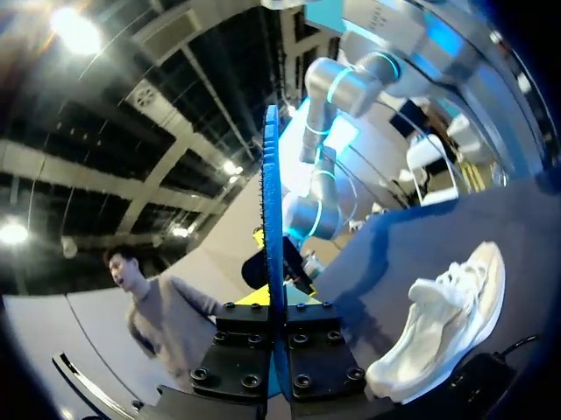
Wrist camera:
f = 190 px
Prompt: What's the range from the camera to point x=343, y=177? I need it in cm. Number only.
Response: 220.4

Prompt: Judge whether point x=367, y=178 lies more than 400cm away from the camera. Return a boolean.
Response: False

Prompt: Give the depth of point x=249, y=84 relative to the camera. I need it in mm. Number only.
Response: 3806

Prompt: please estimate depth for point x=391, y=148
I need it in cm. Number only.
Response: 210.1

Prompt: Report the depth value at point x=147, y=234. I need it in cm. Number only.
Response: 468.4

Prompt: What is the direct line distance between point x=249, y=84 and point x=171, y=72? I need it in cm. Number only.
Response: 212.7

